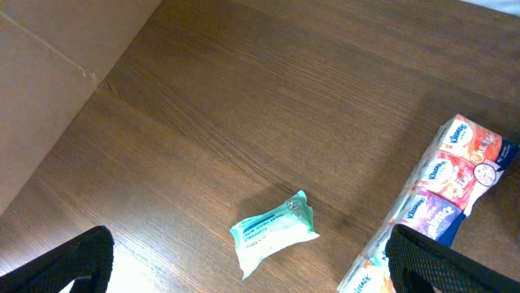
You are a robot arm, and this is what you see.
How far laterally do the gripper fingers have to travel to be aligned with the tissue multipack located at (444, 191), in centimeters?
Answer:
Probably 21.2 cm to the right.
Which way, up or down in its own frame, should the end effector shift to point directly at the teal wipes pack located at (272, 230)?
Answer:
The gripper should go down.
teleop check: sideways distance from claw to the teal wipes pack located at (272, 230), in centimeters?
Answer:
1.5 cm to the right, more or less.
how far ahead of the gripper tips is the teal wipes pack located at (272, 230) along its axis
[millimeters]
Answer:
It's 185 mm.
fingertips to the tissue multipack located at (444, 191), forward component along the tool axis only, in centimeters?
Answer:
Around 17.8 cm forward.
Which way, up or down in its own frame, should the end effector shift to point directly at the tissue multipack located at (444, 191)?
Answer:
It's down in the gripper's frame.
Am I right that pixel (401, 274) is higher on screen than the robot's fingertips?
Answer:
No.
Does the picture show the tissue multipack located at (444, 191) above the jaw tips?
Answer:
Yes.
